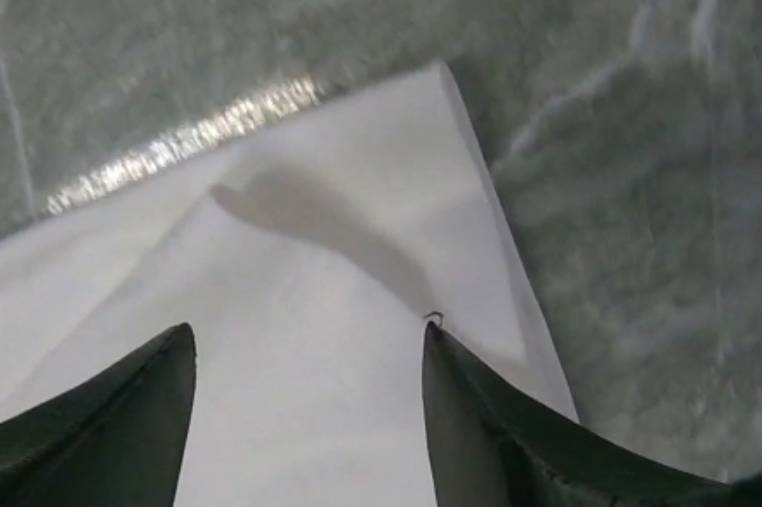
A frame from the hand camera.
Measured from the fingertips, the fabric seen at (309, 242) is 3.0in away.
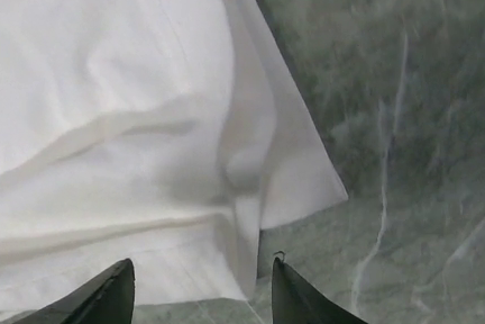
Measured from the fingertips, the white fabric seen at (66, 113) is 3.5in away.
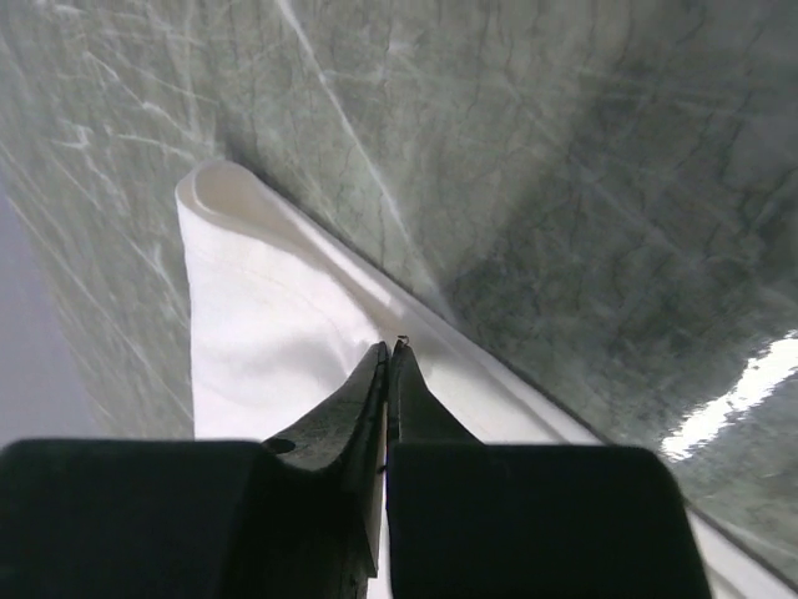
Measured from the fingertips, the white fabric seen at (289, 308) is 2.1in away.
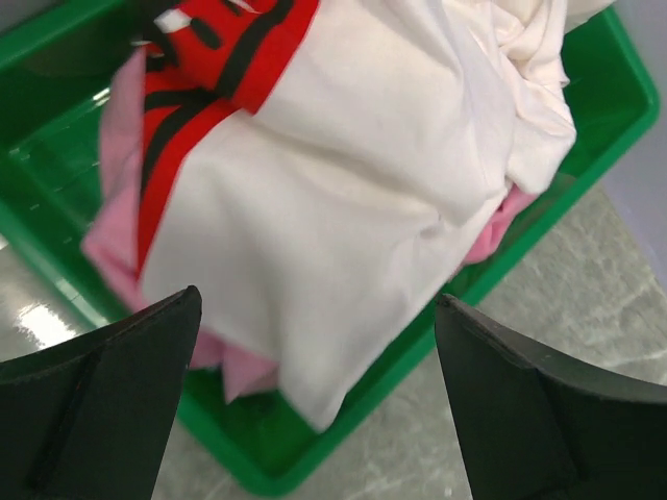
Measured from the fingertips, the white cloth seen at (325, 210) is 1.4in away.
